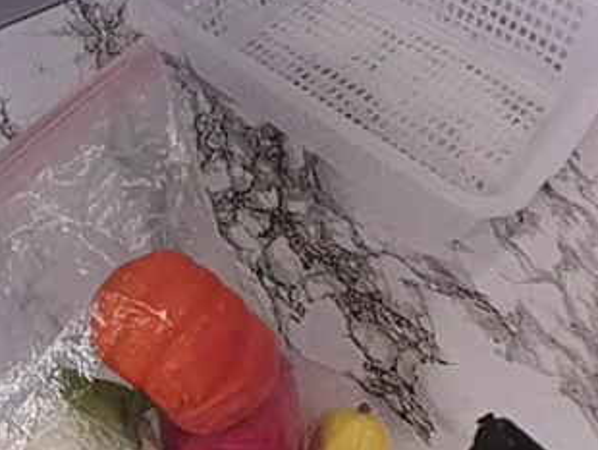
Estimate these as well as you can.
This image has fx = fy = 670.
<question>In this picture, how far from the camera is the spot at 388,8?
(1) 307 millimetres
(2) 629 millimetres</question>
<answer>(2) 629 millimetres</answer>
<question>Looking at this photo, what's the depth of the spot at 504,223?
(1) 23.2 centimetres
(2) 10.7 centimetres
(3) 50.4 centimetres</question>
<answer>(3) 50.4 centimetres</answer>
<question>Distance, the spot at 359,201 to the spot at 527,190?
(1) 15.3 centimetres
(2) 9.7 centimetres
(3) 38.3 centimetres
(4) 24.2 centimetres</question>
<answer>(1) 15.3 centimetres</answer>
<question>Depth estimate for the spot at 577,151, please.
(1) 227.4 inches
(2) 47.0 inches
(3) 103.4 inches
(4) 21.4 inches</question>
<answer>(4) 21.4 inches</answer>
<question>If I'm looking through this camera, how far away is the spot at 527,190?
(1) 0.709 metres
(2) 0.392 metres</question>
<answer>(2) 0.392 metres</answer>
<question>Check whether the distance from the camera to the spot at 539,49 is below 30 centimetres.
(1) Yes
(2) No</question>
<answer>(2) No</answer>
